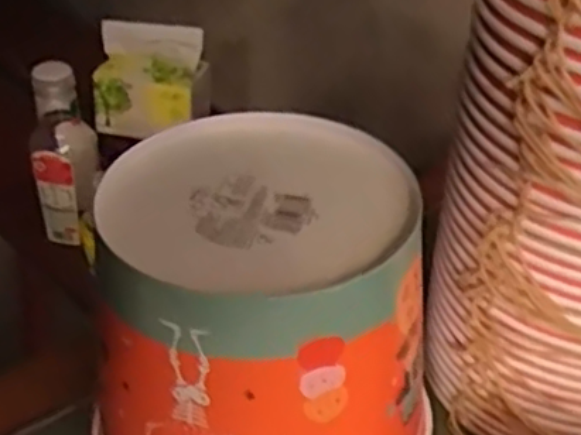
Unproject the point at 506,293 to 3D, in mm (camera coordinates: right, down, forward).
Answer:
(101, 36, 399)

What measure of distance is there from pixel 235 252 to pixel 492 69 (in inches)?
5.43

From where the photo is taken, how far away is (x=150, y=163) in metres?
0.361

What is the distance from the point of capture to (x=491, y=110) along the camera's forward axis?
0.373 meters

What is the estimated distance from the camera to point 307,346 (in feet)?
1.003

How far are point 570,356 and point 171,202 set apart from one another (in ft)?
0.659

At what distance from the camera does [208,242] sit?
0.334m

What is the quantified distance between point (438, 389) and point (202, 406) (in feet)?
0.636

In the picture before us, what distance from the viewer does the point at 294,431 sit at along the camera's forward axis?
329mm

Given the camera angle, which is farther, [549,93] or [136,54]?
[136,54]

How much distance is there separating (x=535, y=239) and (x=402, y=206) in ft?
0.244

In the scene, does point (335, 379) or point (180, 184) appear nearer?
point (335, 379)

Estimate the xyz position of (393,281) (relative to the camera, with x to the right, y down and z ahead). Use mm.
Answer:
(38, 24, 312)

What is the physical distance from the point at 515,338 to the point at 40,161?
0.578 m

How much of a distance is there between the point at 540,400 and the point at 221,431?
0.183 metres

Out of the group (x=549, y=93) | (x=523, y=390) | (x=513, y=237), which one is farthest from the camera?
(x=523, y=390)

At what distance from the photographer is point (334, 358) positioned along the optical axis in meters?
0.313

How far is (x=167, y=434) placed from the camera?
336 millimetres

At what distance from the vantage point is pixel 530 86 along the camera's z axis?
343 millimetres

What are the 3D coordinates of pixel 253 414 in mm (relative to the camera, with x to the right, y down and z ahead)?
(-14, 75, 321)

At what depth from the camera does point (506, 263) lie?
388 millimetres

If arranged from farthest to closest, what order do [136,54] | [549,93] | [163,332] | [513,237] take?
[136,54], [513,237], [549,93], [163,332]
